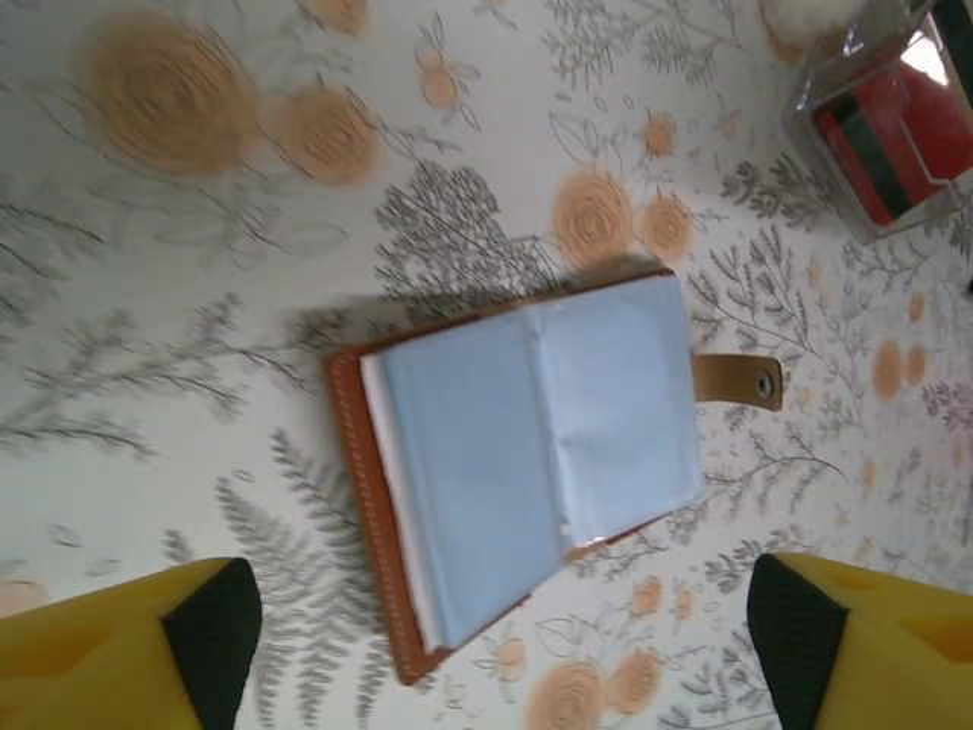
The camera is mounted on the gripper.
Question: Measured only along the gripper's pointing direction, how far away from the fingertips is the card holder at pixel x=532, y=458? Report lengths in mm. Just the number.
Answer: 102

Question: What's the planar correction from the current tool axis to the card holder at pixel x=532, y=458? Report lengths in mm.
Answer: right by 12, down by 47

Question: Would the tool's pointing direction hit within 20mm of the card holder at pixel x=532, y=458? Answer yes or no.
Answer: No.

